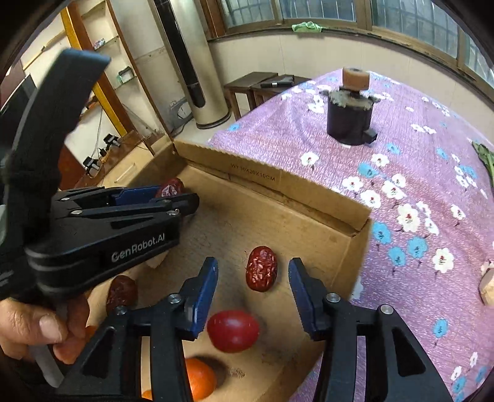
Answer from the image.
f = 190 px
[request] Starting at the small dark date at (122, 292) in the picture, which direction, left or right, leads horizontally to the big red date at (261, 272)?
[reply] right
[request] Someone named the side of the big red date at (261, 272) that the small dark date at (122, 292) is on and got it wrong. Which side did they name, left or right?
[reply] right
